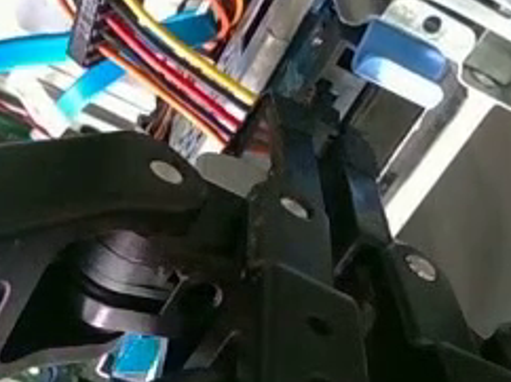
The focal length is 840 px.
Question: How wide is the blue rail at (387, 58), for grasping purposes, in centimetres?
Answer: roughly 1.0 centimetres

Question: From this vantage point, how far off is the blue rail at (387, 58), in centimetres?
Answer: Around 14.7 centimetres.

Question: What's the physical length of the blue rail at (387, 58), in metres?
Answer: It comes to about 0.016 metres.

